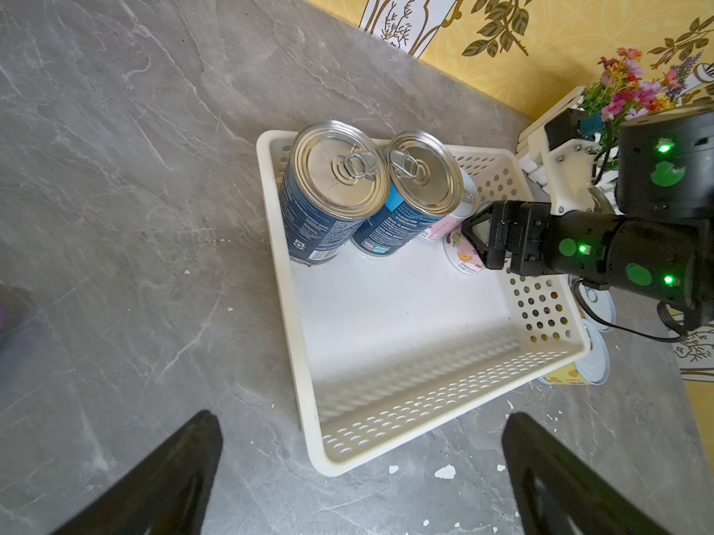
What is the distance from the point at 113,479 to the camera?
8.65 inches

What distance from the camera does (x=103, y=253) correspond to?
0.254 m

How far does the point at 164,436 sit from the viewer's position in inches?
9.36

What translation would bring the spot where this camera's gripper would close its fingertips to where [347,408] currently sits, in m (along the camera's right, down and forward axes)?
(-0.009, 0.081, 0.199)

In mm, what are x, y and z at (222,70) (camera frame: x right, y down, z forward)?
(-161, -222, 352)

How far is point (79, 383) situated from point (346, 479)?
0.758ft

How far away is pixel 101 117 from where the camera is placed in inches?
11.15

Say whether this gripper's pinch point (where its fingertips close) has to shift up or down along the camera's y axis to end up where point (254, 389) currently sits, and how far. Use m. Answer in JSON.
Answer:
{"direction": "down", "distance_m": 0.054}

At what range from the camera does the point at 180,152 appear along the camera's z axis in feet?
0.997

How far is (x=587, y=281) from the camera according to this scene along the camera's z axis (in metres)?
0.267

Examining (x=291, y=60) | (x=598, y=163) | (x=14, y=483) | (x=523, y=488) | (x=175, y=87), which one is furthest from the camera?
(x=598, y=163)

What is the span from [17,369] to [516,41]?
75.0cm

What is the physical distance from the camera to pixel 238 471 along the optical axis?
0.250 meters

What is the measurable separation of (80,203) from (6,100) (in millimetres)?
107

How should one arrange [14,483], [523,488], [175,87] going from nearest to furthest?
[523,488], [14,483], [175,87]

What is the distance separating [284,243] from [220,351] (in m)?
0.114

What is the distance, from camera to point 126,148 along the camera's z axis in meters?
0.284

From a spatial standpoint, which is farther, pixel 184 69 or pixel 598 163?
pixel 598 163

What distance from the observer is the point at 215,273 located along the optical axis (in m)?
0.285

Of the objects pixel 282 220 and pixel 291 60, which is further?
pixel 291 60

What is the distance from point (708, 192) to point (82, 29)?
543 millimetres

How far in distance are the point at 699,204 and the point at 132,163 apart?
44.3 cm

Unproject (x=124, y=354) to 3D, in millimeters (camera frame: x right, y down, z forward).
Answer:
(-187, 65, 242)

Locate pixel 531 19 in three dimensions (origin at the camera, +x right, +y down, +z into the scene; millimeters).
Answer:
(290, -386, 485)

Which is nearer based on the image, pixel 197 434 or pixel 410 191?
pixel 197 434

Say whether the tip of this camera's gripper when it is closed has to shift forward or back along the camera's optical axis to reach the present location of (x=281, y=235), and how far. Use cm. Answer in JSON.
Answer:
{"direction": "forward", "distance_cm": 14.1}

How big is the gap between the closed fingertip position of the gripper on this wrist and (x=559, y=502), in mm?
54
